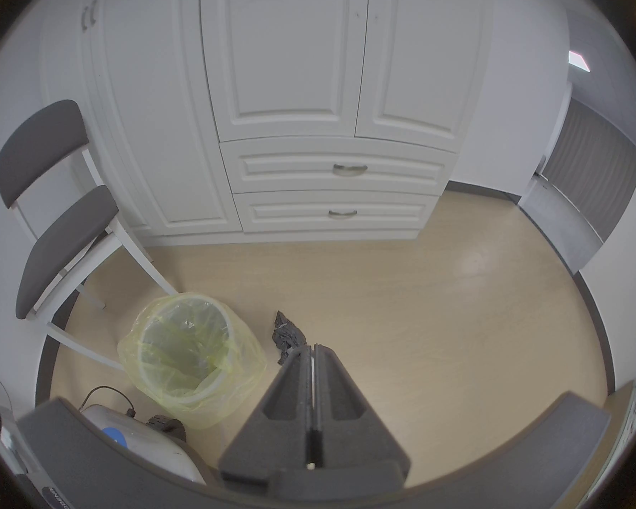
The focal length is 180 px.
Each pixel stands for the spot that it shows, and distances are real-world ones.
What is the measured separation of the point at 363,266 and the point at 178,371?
697 mm

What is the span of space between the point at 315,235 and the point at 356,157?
0.364 m

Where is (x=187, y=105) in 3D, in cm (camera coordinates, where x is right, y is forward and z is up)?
(-35.4, 34.5, 40.9)

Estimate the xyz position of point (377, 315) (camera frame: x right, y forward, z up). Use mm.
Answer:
(207, 606, -210)

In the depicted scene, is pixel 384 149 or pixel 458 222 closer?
pixel 384 149

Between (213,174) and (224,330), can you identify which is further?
(213,174)

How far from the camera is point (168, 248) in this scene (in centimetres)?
74.6

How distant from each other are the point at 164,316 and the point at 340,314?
508 mm

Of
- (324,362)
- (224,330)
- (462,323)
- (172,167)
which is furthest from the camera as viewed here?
(462,323)

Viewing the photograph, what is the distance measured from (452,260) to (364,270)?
1.558ft

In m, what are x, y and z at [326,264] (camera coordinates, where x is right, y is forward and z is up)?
(0.037, 0.741, -0.041)

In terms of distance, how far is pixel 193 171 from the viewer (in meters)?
0.500

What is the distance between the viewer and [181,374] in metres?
0.311

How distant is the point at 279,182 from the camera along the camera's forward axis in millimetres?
577

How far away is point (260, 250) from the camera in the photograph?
77.3cm

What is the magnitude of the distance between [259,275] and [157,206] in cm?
51.2

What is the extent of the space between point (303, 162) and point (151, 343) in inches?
24.61

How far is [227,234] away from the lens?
735 millimetres

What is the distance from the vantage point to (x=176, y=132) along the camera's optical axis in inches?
15.49

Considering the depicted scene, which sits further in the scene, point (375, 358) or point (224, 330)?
point (375, 358)

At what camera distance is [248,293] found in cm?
63.5

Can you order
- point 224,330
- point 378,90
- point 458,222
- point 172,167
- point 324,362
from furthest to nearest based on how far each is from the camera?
point 458,222 → point 172,167 → point 378,90 → point 224,330 → point 324,362

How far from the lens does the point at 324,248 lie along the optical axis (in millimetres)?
799
